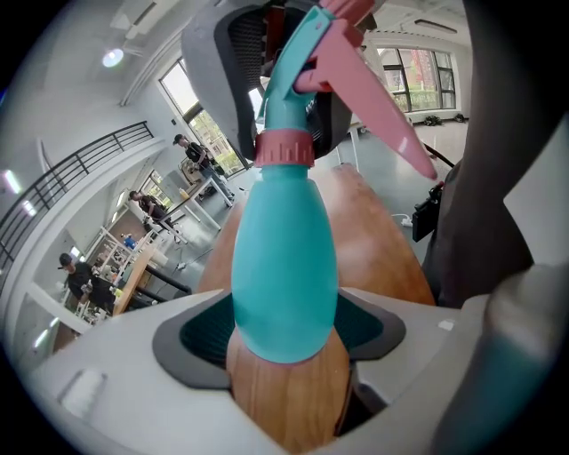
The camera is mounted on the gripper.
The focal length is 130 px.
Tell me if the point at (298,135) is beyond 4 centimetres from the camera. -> yes
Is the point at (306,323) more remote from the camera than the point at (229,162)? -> no
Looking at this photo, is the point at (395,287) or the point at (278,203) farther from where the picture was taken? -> the point at (395,287)
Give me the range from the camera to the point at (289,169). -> 8.2 centimetres
